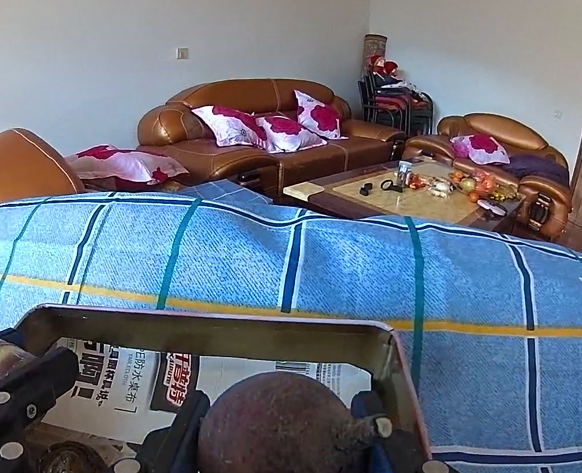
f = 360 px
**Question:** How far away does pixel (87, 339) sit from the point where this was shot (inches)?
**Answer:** 7.1 inches

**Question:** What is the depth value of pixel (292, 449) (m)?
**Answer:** 0.077 meters

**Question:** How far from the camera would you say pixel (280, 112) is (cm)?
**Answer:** 277.2 centimeters

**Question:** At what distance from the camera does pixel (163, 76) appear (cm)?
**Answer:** 232.8 centimeters

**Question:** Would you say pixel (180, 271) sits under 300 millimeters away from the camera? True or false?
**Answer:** true

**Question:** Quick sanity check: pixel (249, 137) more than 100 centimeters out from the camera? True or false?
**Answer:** true

